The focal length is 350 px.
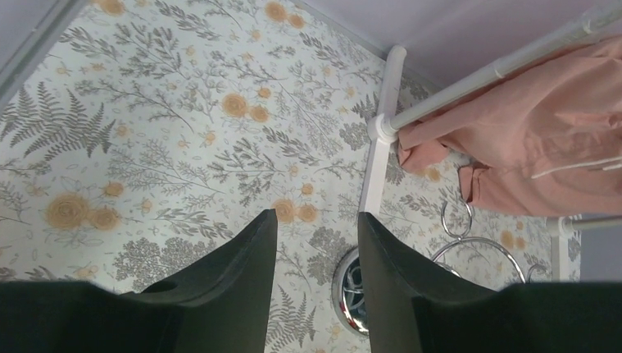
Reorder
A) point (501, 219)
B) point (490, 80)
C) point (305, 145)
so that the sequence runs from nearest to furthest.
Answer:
point (490, 80), point (305, 145), point (501, 219)

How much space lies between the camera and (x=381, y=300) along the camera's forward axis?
0.09 meters

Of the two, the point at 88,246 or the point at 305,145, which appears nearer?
the point at 88,246

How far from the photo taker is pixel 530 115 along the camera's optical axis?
19.00 inches

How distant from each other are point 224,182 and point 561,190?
1.957ft

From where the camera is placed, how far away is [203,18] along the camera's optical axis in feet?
1.88

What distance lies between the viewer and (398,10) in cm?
62.3

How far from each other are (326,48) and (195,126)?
0.29 metres

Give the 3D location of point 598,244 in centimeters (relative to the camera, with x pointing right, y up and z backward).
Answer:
(72.4, -17.0, -85.1)

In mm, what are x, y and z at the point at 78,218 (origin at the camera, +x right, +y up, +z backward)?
(-290, -53, -447)

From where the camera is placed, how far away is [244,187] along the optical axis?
1.763 ft

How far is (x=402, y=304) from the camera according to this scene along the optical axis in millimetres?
68

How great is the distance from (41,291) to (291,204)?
0.53m

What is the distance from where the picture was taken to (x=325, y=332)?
536mm

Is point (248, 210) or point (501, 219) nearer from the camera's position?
point (248, 210)

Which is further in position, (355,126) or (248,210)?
(355,126)

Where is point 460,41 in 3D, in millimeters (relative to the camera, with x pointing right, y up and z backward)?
(281, 252, -642)

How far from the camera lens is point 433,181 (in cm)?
68.5

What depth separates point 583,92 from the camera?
0.40 metres

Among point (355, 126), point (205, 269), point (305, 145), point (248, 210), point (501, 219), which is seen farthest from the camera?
point (501, 219)

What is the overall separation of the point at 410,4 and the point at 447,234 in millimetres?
427

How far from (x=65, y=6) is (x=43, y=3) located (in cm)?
2.3

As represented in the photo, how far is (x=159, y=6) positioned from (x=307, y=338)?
0.55 meters
